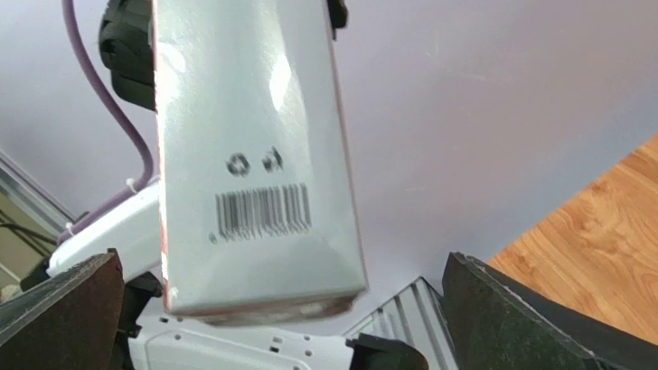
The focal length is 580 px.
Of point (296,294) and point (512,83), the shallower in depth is point (296,294).
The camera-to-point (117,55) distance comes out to 0.334 m.
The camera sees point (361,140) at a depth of 0.758 m.
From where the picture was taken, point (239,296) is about 0.113 m away.
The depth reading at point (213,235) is 0.117 m.
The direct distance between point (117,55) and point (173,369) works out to 0.302 m.
